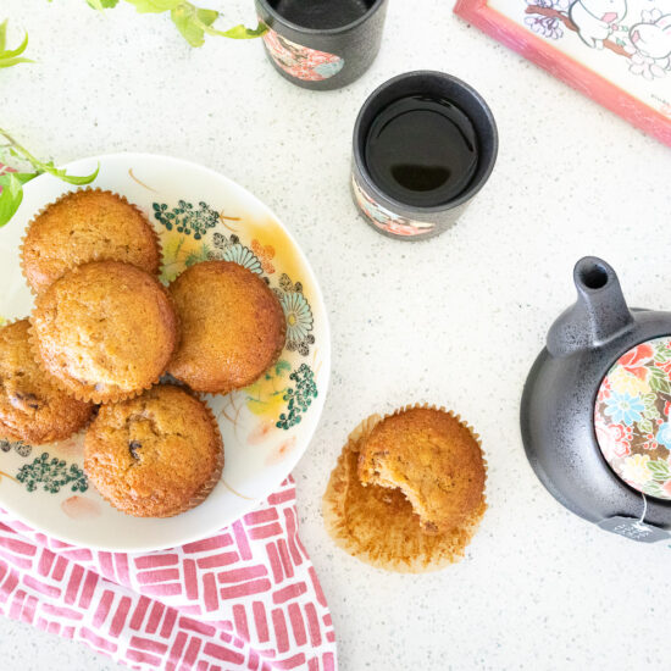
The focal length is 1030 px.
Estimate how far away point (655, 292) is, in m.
0.58
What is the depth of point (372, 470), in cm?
54.9
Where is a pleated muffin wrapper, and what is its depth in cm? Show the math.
Pixel: (391, 513)
Endpoints: (333, 469), (453, 563)
Size in pixels = √((453 − 333)² + (563 − 469)²) = 152 px
Real size ≈ 8.5 cm
Distance = focal length × real size / size in pixels = 1030 × 8.5 / 152 = 57.6 cm
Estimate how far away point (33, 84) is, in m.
0.58
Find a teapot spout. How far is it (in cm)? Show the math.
Pixel: (591, 310)
Endpoints: (565, 355), (611, 269)
Size in pixels = √((611 − 565)² + (355 − 269)²) = 98 px
Real size ≈ 4.5 cm
Distance = focal length × real size / size in pixels = 1030 × 4.5 / 98 = 47.3 cm
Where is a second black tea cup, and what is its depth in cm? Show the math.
Pixel: (421, 154)
Endpoints: (389, 236), (450, 75)
Size in pixels = √((450 − 389)² + (236 − 75)²) = 172 px
Real size ≈ 9.0 cm
Distance = focal length × real size / size in pixels = 1030 × 9.0 / 172 = 53.9 cm
